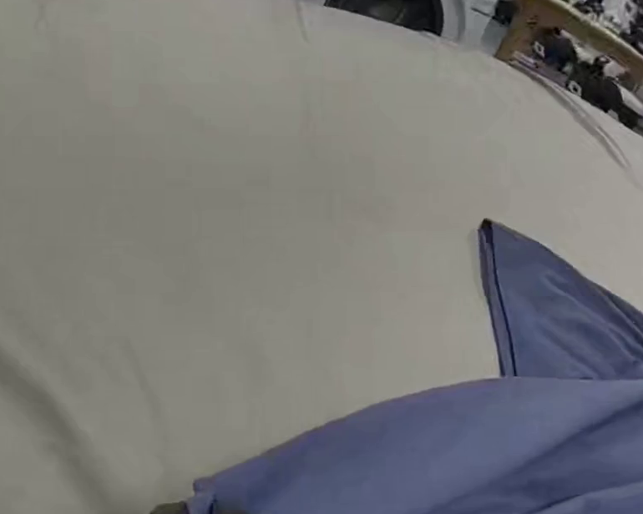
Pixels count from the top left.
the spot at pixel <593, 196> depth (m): 0.533
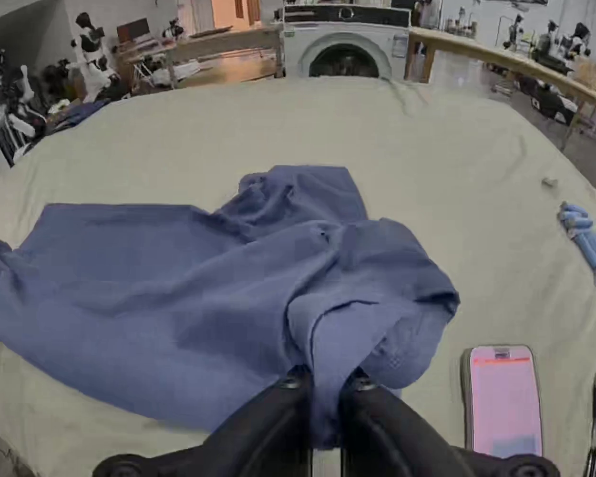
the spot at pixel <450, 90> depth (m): 0.727
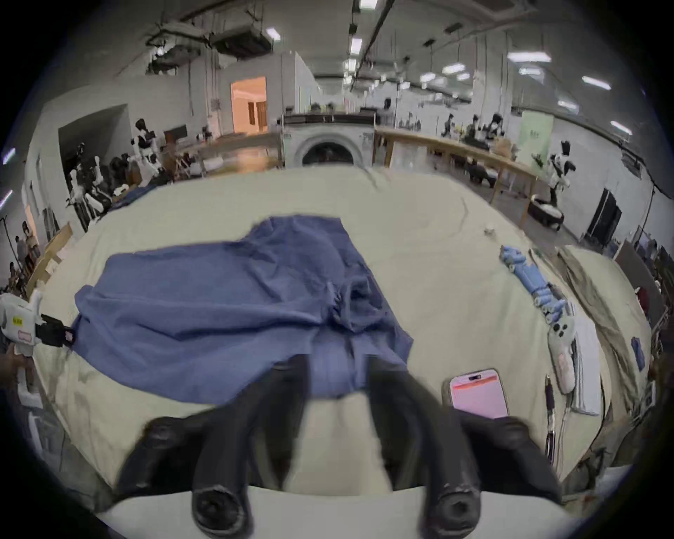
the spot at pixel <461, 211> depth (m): 0.505
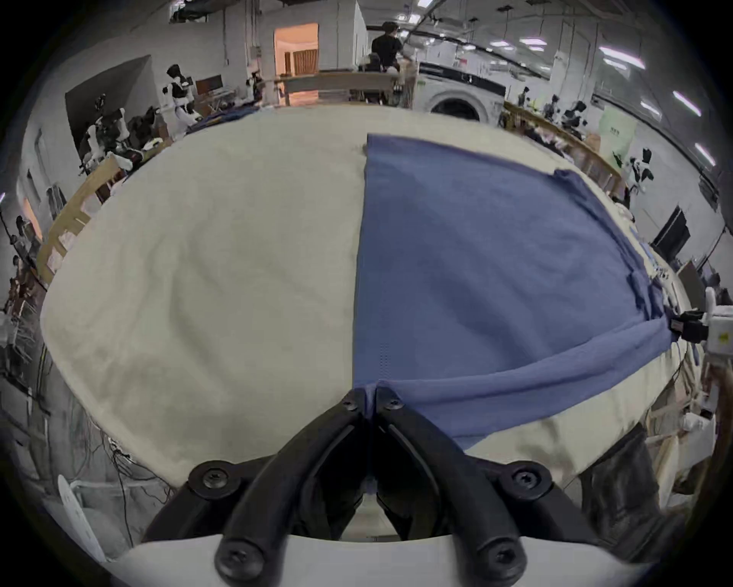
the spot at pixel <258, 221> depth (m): 0.185
